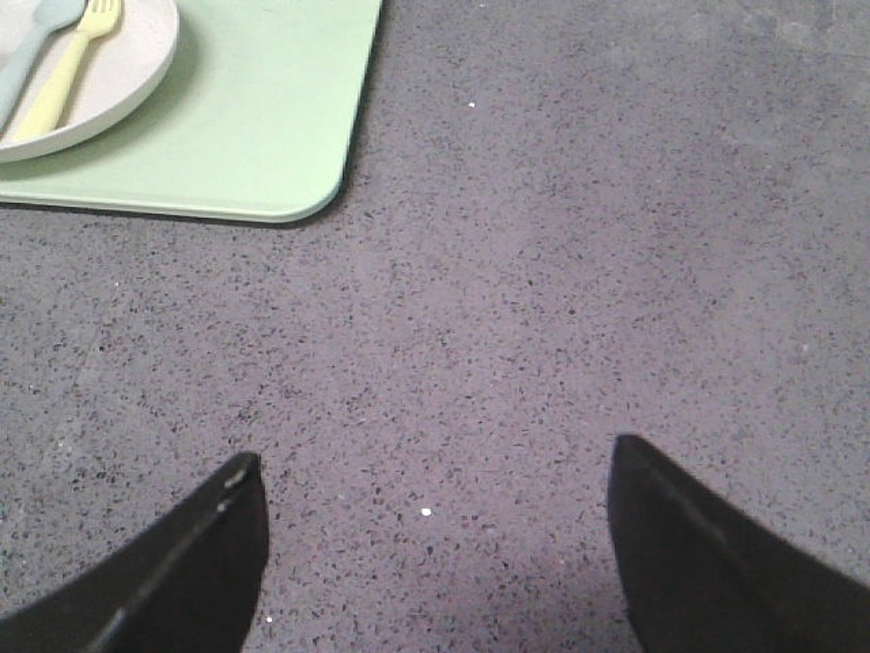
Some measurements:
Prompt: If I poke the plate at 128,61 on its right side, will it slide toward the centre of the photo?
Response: no

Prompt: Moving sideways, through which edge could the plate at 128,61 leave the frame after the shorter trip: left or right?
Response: left

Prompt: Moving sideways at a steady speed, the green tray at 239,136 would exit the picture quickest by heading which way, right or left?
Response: left

